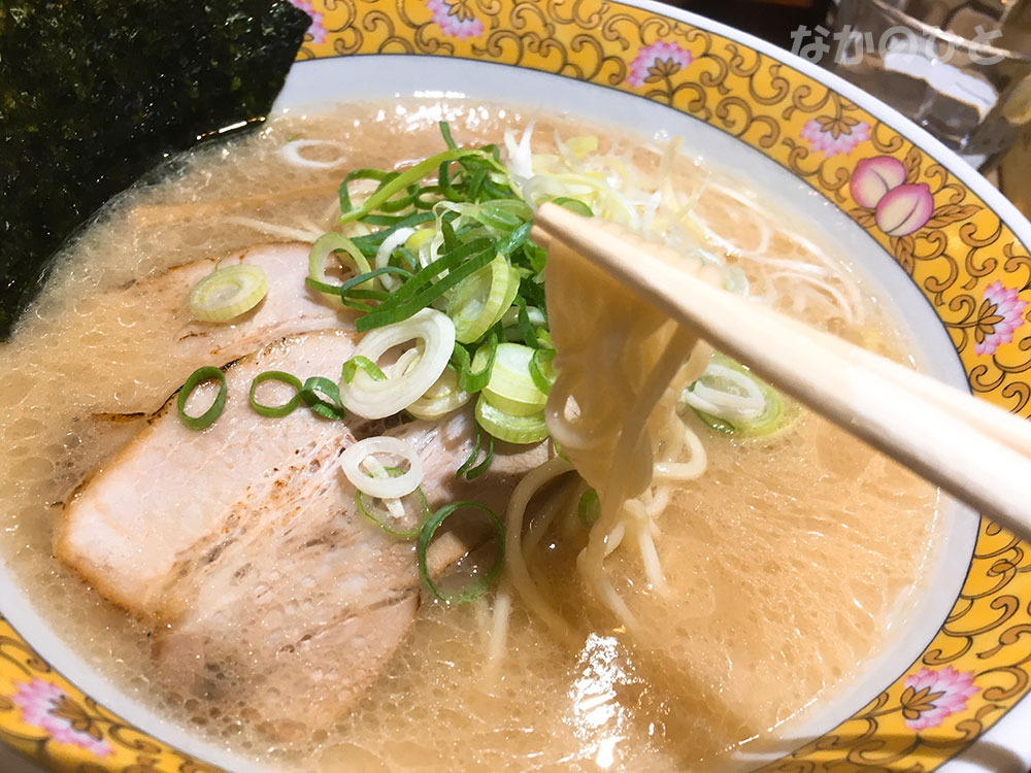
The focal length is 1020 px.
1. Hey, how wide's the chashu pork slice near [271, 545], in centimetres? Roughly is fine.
6
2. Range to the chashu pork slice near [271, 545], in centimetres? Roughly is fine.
17
